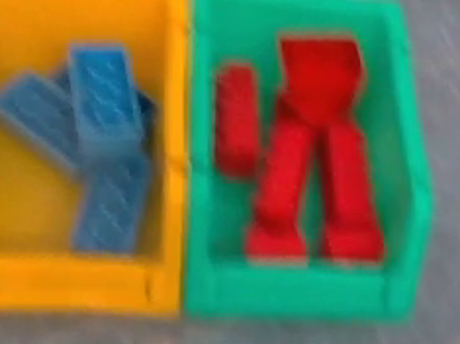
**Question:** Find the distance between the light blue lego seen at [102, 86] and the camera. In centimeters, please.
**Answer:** 41.7 cm or so.

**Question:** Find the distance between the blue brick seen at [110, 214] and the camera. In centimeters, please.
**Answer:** 41.2 cm or so.

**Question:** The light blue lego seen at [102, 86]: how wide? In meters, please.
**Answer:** Best guess: 0.032 m.

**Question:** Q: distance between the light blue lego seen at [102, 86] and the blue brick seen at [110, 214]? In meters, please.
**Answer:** Just about 0.070 m.

